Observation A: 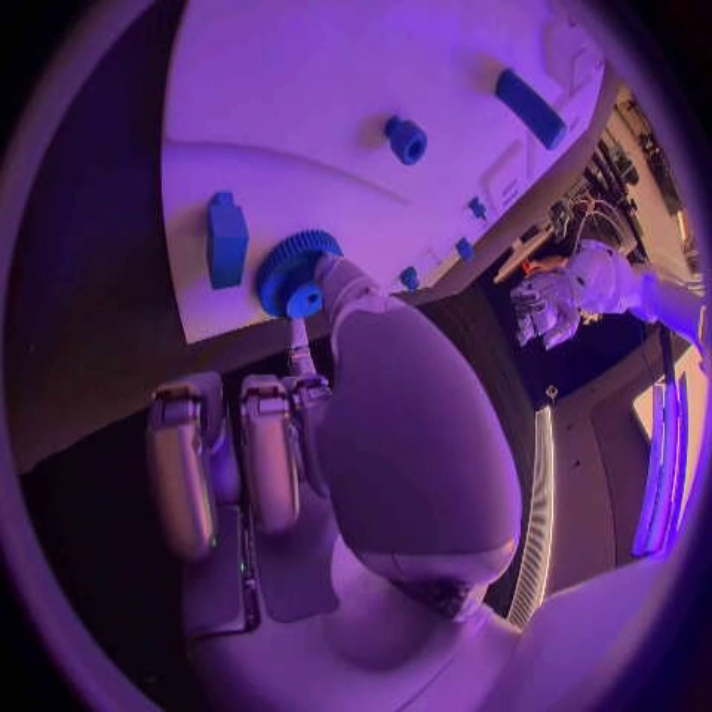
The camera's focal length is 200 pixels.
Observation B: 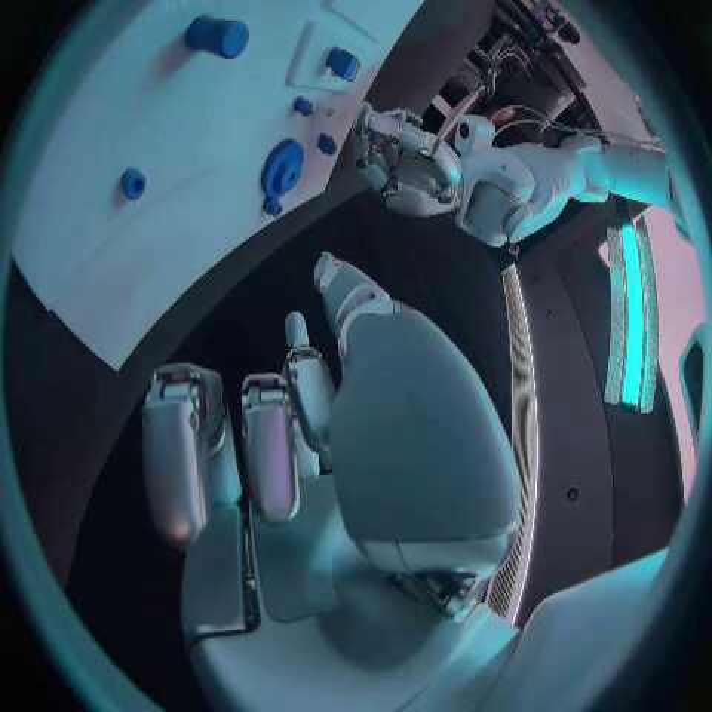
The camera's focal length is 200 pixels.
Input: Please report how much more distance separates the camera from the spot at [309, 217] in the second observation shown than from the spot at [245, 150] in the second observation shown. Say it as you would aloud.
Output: twenty-five centimetres
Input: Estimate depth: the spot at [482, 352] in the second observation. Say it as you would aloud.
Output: one hundred eleven centimetres
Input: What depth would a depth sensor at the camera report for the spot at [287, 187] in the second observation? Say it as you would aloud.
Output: twenty centimetres
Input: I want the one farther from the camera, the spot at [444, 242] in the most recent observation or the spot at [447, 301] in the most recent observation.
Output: the spot at [444, 242] in the most recent observation
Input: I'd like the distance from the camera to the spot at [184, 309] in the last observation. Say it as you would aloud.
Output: twenty centimetres
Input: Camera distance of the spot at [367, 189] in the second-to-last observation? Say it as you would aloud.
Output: ten centimetres
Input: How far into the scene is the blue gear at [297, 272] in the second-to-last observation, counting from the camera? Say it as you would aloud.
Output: eleven centimetres
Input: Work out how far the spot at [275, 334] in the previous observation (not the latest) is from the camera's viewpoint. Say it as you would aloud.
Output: twenty centimetres
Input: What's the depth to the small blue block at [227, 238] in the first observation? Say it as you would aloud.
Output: five centimetres
